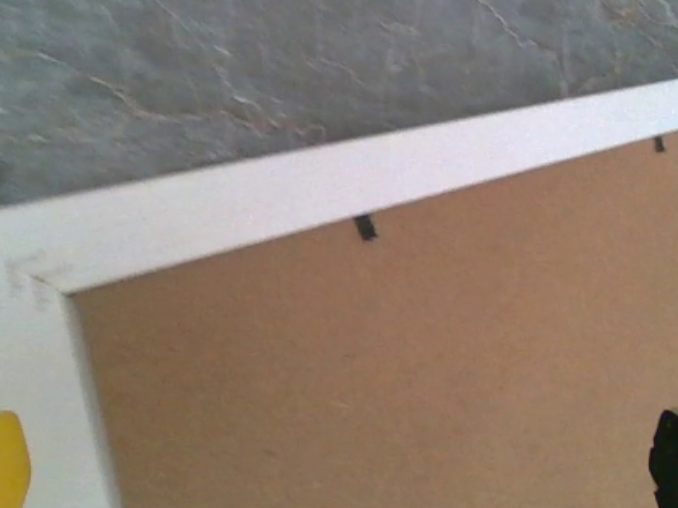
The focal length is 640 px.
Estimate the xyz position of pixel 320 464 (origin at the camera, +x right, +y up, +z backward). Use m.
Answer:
(-0.005, -0.055, -0.171)

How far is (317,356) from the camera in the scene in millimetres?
170

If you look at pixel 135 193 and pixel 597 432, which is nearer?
pixel 135 193

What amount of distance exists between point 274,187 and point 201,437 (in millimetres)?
63

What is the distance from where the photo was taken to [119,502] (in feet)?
0.472

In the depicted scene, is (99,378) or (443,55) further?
(443,55)

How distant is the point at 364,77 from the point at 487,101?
0.051 metres

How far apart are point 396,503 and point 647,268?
5.02 inches

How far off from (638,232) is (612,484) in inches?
3.49

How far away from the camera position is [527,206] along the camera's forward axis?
8.03 inches

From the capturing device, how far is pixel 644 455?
23.7 cm

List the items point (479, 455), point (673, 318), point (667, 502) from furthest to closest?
point (673, 318)
point (479, 455)
point (667, 502)

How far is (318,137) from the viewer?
0.582ft

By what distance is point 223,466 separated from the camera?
15.7cm

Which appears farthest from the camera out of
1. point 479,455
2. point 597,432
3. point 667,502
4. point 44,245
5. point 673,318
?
point 673,318

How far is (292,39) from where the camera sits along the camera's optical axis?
0.561ft

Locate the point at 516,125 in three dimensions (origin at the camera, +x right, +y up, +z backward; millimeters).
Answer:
(55, 40, -197)

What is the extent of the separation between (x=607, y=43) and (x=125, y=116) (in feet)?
0.626

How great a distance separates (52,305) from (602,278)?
0.174 meters

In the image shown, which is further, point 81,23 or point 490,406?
point 490,406

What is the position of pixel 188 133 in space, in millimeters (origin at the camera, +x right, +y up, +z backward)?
(-38, 30, -157)

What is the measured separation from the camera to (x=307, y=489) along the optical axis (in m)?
0.170

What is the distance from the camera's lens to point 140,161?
15.1cm
